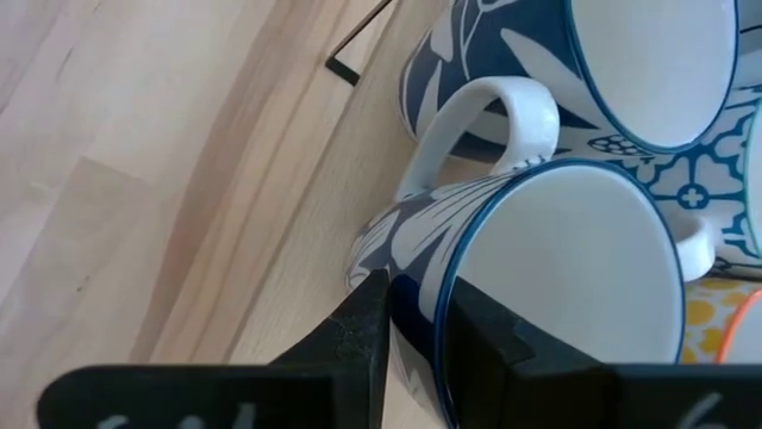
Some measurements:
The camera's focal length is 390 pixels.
| alignment offset from the tool axis to the cup at <723, 308> | Right 4.5 inches, down 0.9 inches |
| Tool tip up/down in camera frame to the mug at <634, 69> | Up |
| gripper advance to level with the mug at <634, 69> | 1.8 inches |
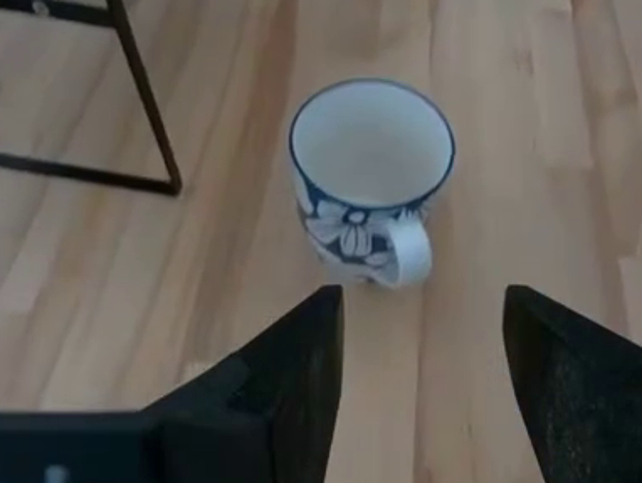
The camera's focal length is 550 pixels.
| alignment offset from the tool axis to the blue-and-white patterned mug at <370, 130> | Left 0.7 inches, up 0.0 inches |
| gripper advance to level with the blue-and-white patterned mug | 7.9 inches |
